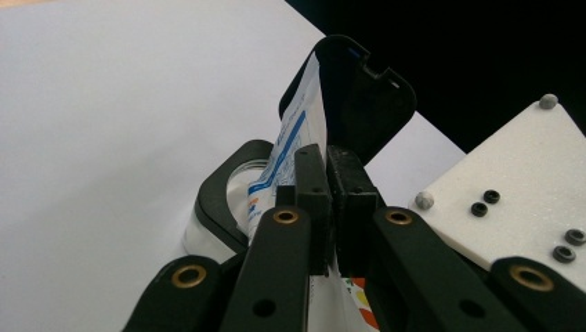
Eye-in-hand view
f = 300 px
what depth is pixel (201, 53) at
Looks like 35.4 centimetres.
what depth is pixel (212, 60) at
Looks like 35.5 centimetres.
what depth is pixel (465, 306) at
Looks like 5.1 centimetres.
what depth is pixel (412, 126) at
Looks like 45.8 centimetres.
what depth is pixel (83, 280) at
Looks like 19.2 centimetres.
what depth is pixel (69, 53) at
Looks like 28.0 centimetres.
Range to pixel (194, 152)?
It's roughly 27.7 centimetres from the lens.
